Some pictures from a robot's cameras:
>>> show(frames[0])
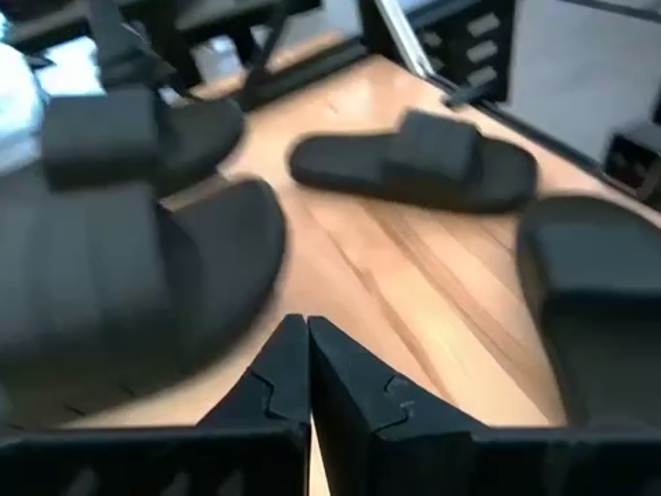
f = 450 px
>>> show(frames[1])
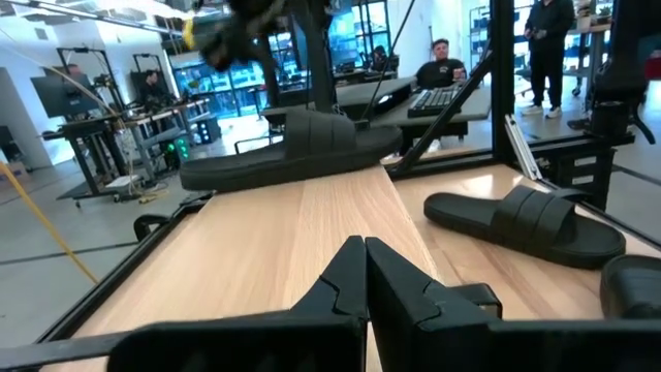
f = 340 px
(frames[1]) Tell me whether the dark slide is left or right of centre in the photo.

right

